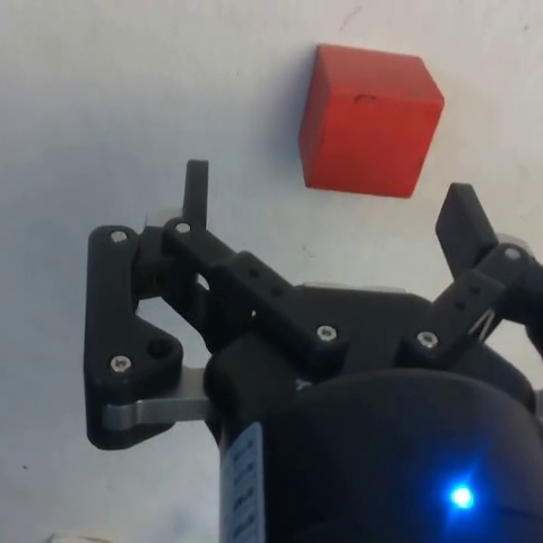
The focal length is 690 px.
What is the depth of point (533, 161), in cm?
36.2
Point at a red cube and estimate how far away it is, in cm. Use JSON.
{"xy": [373, 108], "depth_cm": 28.8}
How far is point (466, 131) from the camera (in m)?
0.351
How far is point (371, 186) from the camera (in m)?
0.312
